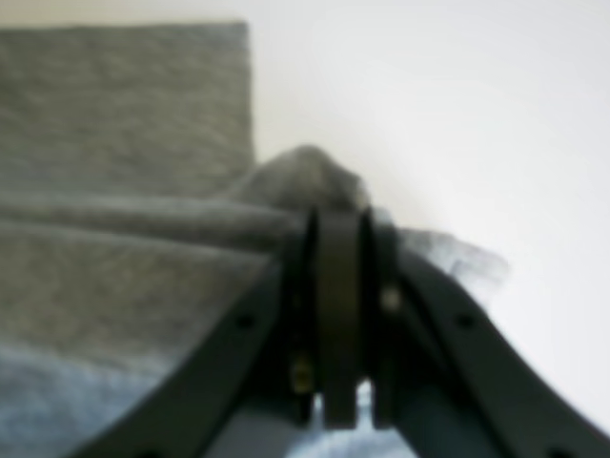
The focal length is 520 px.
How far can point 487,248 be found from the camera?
8.38 inches

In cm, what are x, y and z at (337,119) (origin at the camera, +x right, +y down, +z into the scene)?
(1.4, -4.4, 21.9)

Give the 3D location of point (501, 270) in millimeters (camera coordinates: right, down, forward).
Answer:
(82, 17, 210)

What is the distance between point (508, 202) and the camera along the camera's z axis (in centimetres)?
21.7

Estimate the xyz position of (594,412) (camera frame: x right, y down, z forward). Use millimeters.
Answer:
(123, 78, 205)

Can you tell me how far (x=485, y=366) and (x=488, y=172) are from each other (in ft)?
0.536

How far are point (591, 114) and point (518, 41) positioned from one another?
46mm

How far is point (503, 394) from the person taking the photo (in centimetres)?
6.4

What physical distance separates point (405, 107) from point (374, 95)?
1.4cm

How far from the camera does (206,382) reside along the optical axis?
71 millimetres

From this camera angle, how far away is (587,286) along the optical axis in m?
0.213

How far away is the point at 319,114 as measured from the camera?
219 millimetres

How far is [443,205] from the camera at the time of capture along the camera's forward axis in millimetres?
215

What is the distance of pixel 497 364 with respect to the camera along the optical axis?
0.231 feet

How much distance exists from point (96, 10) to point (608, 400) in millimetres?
263

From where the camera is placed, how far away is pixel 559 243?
0.215m

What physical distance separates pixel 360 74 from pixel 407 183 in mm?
50
